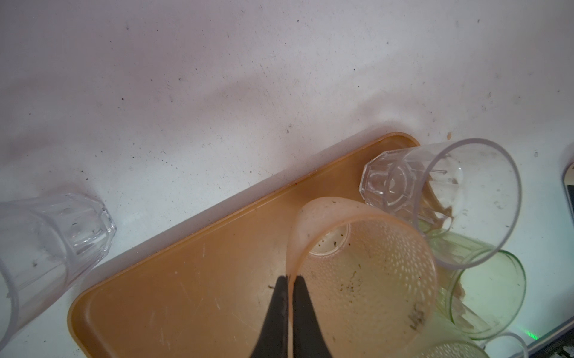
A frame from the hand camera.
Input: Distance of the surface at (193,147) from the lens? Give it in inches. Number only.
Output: 7.4
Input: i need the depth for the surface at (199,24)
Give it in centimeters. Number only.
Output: 17.7
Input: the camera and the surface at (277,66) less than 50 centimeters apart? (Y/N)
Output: Y
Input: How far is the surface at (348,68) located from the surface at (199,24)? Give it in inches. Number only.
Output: 5.6
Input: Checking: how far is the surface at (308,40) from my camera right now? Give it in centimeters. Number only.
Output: 19.0
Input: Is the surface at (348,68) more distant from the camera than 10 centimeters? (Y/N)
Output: Y
